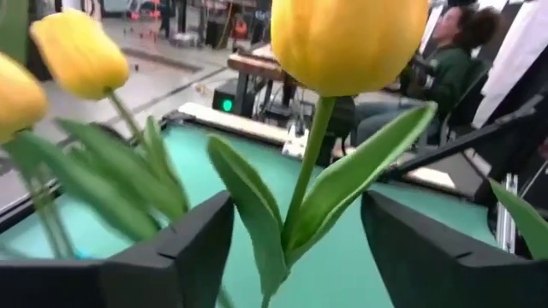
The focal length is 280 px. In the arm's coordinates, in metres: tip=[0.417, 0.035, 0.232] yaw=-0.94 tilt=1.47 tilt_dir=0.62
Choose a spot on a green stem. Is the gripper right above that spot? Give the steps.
Green stem: at (326, 102)
Where the gripper would land: (297, 217)
Error right in the picture ~ -0.001 m
Error up in the picture ~ -0.002 m
Picture right, in the arm's axes = (cos(yaw), sin(yaw)) = (cos(-0.94), sin(-0.94)) = (0.590, -0.808)
Picture up, in the arm's axes = (-sin(yaw), cos(yaw)) = (0.808, 0.590)
Move = error right * picture right + error up * picture up = -0.001 * (0.590, -0.808) + (-0.002) * (0.808, 0.590) = (-0.002, 0.000) m
Target = tip + move = (0.417, 0.035) + (-0.002, 0.000) = (0.415, 0.035) m
Length of the move = sqrt((-0.002)**2 + 0.000**2) = 0.002 m
Lined up (within 0.02 m)? 0.002 < 0.02, so yes
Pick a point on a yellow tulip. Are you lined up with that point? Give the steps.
Yellow tulip: at (347, 41)
Where the gripper would land: (297, 217)
Error right in the picture ~ -0.003 m
Error up in the picture ~ -0.013 m, ignoring height (the point only appears above the landing spot because of the viewpoint)
Picture right, in the arm's axes = (cos(yaw), sin(yaw)) = (cos(-0.94), sin(-0.94)) = (0.590, -0.808)
Picture up, in the arm's axes = (-sin(yaw), cos(yaw)) = (0.808, 0.590)
Move = error right * picture right + error up * picture up = -0.003 * (0.590, -0.808) + (-0.013) * (0.808, 0.590) = (-0.012, -0.005) m
Target = tip + move = (0.417, 0.035) + (-0.012, -0.005) = (0.405, 0.030) m
Length of the move = sqrt((-0.012)**2 + (-0.005)**2) = 0.013 m
Lined up (within 0.02 m)? 0.013 < 0.02, so yes
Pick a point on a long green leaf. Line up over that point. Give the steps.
Long green leaf: at (347, 178)
Where the gripper would land: (297, 217)
Error right in the picture ~ 0.016 m
Error up in the picture ~ 0.005 m
Picture right, in the arm's axes = (cos(yaw), sin(yaw)) = (cos(-0.94), sin(-0.94)) = (0.590, -0.808)
Picture up, in the arm's axes = (-sin(yaw), cos(yaw)) = (0.808, 0.590)
Move = error right * picture right + error up * picture up = 0.016 * (0.590, -0.808) + 0.005 * (0.808, 0.590) = (0.013, -0.010) m
Target = tip + move = (0.417, 0.035) + (0.013, -0.010) = (0.430, 0.025) m
Length of the move = sqrt(0.013**2 + (-0.010)**2) = 0.016 m
Lined up to begin with (within 0.02 m)? 0.016 < 0.02, so yes
